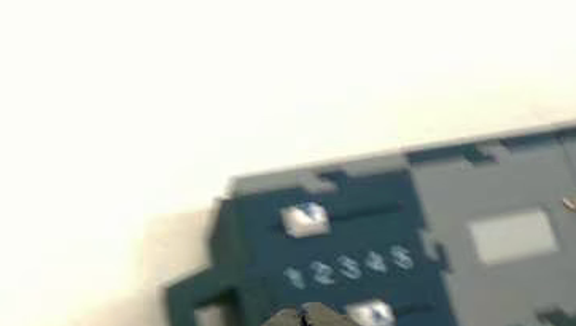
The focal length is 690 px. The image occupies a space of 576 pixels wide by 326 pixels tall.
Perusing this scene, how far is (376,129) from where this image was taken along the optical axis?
0.496 m

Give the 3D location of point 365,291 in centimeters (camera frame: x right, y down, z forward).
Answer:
(3.9, 6.7, 35.4)

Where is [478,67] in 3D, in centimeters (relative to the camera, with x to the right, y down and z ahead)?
(14.3, -7.1, 53.5)

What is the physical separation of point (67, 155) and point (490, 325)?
277 millimetres

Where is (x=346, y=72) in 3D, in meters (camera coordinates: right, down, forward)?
(0.041, -0.065, 0.510)

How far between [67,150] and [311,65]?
0.595ft

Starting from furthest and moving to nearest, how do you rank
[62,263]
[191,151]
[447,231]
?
1. [191,151]
2. [62,263]
3. [447,231]

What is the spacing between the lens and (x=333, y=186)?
374mm

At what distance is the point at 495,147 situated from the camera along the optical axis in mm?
406

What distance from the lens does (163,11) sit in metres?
0.500

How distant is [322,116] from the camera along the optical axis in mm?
491

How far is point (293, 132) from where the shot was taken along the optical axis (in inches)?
18.97

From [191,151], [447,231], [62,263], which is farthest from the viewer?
[191,151]

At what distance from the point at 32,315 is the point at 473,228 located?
0.260 metres

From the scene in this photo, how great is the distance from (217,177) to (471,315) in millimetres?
186

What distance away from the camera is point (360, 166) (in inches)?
15.05

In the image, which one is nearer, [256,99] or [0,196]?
[0,196]

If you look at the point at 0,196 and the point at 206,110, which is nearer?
the point at 0,196

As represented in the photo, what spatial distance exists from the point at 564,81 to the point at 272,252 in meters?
0.312

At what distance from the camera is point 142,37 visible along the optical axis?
0.488 m

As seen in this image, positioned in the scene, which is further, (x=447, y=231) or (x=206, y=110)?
(x=206, y=110)

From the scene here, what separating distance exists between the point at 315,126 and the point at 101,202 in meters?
0.156

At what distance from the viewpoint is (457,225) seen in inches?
14.98
